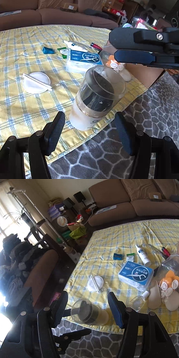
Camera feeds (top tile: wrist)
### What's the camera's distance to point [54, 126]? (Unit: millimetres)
Roughly 86 millimetres from the viewpoint.

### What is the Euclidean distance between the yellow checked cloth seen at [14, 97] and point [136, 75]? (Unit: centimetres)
Around 34.5 centimetres.

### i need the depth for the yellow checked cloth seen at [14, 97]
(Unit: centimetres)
It's 14.3 centimetres away.

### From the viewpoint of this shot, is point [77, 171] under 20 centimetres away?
yep

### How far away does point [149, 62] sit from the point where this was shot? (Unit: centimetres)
I'd say 12.0 centimetres.

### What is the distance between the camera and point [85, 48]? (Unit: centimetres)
That's 33.7 centimetres.

